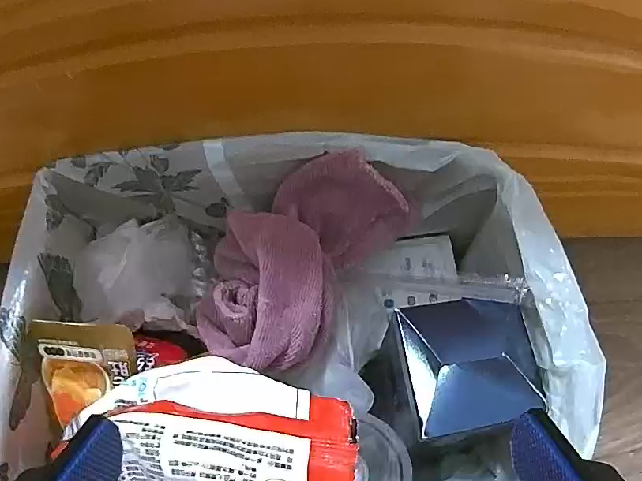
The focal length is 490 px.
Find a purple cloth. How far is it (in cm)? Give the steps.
Location: (336, 212)
Opposite edges: (231, 211), (332, 288)
Size in the image = √((332 − 231)² + (288 − 211)²) = 127 px
Real size ≈ 6.2 cm
Depth = focal length × real size / size in the image = 490 × 6.2 / 127 = 23.9 cm
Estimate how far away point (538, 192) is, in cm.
28.4
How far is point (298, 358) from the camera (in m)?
0.230
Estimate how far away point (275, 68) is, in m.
0.187
